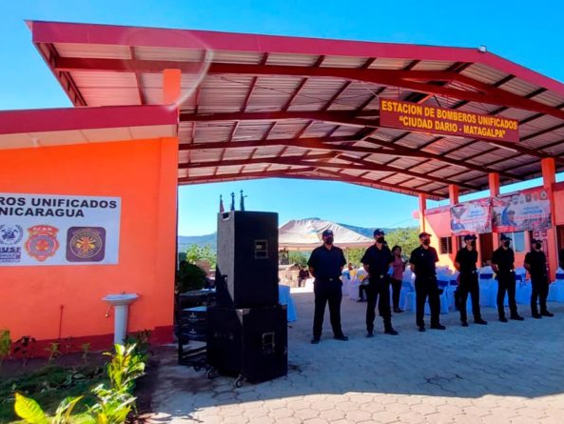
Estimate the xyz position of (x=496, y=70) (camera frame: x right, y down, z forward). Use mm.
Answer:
(4459, -2941, 8243)

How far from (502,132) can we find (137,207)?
7043 mm

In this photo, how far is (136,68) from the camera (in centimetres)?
693

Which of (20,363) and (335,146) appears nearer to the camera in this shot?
(20,363)

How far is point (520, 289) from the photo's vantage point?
9.51 metres

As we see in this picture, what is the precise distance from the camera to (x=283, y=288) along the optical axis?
331 inches

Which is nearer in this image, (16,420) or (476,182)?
(16,420)

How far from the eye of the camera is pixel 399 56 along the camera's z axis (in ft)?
24.3

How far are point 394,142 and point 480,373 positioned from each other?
10.3 m

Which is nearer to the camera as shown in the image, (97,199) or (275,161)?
(97,199)

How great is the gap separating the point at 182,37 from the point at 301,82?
2.85m

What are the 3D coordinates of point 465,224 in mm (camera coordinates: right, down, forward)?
(7793, 526, 16979)

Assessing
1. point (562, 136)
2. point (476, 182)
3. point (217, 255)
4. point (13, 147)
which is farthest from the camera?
point (476, 182)

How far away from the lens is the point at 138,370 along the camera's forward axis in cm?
428

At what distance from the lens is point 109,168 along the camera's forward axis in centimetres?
613

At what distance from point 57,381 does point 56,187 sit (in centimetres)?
269

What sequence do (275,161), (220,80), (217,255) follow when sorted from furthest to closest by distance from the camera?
(275,161), (220,80), (217,255)

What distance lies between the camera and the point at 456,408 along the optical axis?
3.30m

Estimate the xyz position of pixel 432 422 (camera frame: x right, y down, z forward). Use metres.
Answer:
(1.14, 1.59, 3.04)

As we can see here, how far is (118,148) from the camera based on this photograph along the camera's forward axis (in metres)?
6.20

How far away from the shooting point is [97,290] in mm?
5936

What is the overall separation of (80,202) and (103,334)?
6.02 ft

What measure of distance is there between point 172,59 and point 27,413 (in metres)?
5.54
